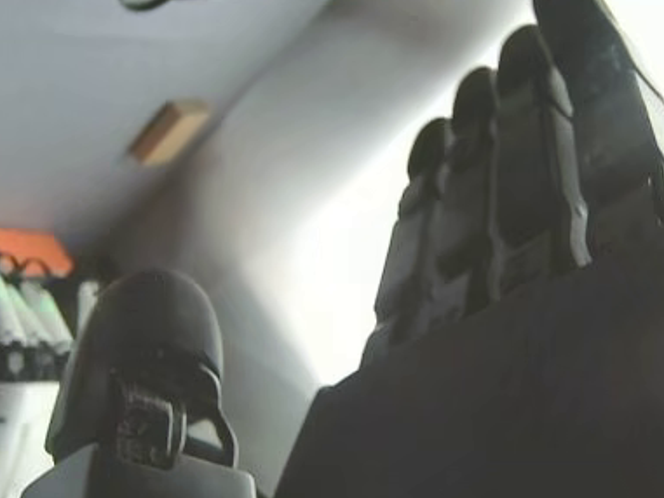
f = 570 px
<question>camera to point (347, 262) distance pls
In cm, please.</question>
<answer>approximately 60.0 cm</answer>
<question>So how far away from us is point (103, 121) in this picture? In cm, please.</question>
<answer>approximately 44.1 cm</answer>
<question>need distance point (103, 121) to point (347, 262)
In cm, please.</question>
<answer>approximately 26.1 cm</answer>
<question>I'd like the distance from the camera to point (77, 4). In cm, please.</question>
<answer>approximately 31.3 cm</answer>
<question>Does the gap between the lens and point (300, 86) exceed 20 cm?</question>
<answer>yes</answer>
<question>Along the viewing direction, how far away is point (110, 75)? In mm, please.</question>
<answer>approximately 393 mm</answer>
